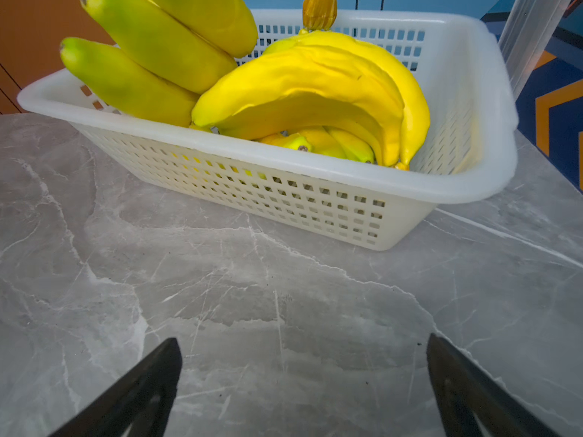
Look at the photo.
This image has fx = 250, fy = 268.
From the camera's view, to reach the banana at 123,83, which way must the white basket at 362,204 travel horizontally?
left
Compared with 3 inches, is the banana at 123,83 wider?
no
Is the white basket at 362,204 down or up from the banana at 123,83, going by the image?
down
